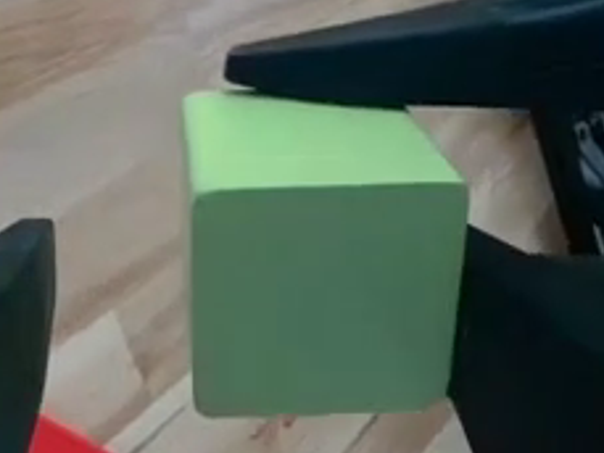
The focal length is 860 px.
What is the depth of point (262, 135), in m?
0.110
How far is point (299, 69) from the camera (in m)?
0.126
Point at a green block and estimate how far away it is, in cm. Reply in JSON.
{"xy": [323, 259], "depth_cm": 9.5}
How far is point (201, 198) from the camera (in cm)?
9.4
